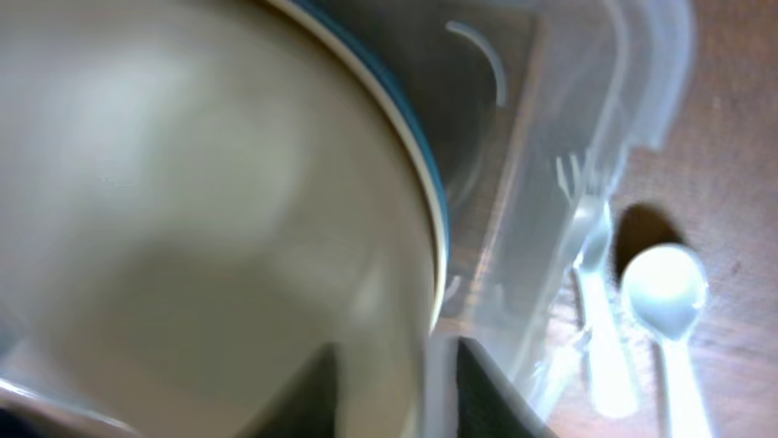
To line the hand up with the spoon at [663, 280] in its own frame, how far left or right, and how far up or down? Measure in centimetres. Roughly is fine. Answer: right by 13 cm; down by 3 cm
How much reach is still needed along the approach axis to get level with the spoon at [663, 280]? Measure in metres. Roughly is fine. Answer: approximately 0.08 m
